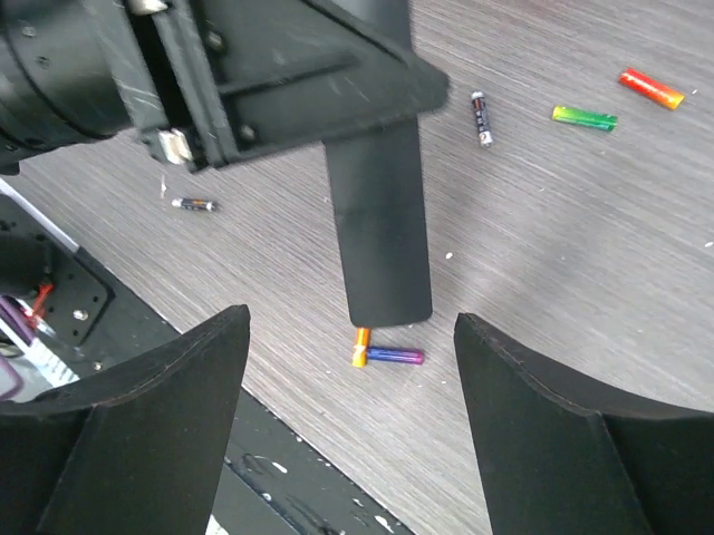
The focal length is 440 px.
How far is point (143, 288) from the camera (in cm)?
41.4
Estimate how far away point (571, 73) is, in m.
0.324
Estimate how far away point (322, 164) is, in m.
0.373
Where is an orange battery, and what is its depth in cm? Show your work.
Position in the image: (636, 80)
Edge pixels: (621, 73), (680, 103)
Size in pixels = sqrt((680 - 621)^2 + (103 - 73)^2) = 66 px
Real size ≈ 4.3 cm
Distance from the camera = focal length * real size / size in pixels = 440 * 4.3 / 66 = 28.7 cm
